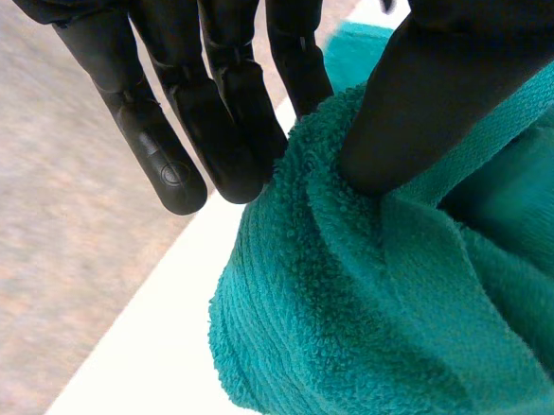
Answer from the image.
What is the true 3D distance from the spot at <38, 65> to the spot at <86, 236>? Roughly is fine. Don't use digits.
eleven inches
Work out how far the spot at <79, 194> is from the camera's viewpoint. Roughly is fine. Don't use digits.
twenty-four inches
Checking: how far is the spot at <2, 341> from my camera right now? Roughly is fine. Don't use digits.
twenty-three inches
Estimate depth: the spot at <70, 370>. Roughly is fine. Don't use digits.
twenty-five inches
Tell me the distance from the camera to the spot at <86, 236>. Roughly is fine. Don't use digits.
twenty-five inches
